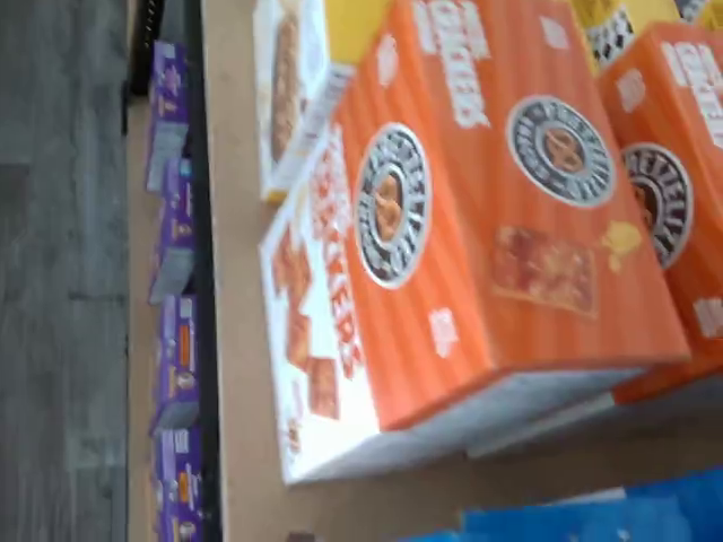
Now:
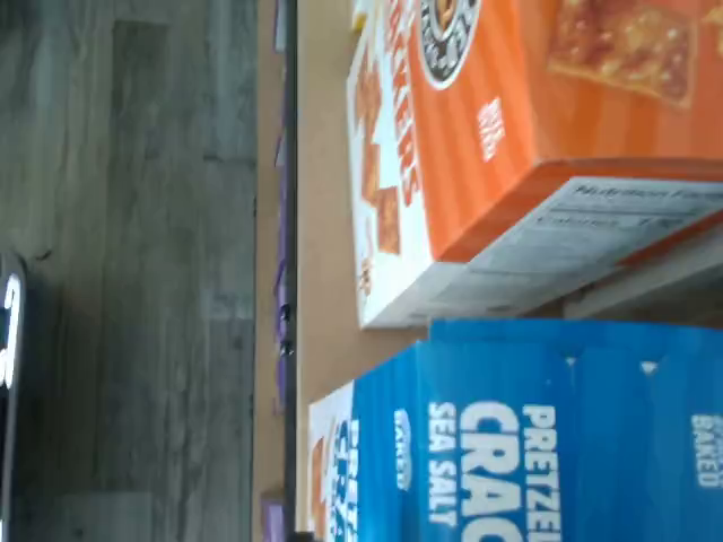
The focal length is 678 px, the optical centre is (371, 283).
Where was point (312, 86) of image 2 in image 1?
[228, 253]
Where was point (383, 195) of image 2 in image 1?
[316, 363]
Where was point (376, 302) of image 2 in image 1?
[307, 461]
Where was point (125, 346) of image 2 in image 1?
out of view
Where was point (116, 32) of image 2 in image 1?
out of view
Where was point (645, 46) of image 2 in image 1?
[560, 271]
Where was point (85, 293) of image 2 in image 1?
out of view
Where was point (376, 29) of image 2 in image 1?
[301, 215]
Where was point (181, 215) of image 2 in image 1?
[43, 357]
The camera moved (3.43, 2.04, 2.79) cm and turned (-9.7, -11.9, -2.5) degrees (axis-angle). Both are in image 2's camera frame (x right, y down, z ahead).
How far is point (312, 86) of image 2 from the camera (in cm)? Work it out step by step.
In image 1: (228, 253)
Lens distortion: small
With the camera's turn undone = (228, 253) rotated by (9.7, 11.9, 2.5) degrees = (374, 134)
Shift in x = 374 - 312 = 62 px
Pixels from centre = 374 - 371 = 3 px
Depth = (focal length × move right - pixels from centre × move ahead) / shift = (678 × 3.43 - 3 × 2.79) / 62 = (2325.54 - 8.37) / 62 = 2317.17 / 62 = 37.4 cm
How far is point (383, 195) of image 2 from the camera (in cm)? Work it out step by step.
In image 1: (316, 363)
Lens distortion: small
With the camera's turn undone = (316, 363) rotated by (9.7, 11.9, 2.5) degrees = (457, 248)
Shift in x = 457 - 383 = 74 px
Pixels from centre = 457 - 371 = 86 px
Depth = (focal length × move right - pixels from centre × move ahead) / shift = (678 × 3.43 - 86 × 2.79) / 74 = (2325.54 - 239.94) / 74 = 2085.6 / 74 = 28.2 cm
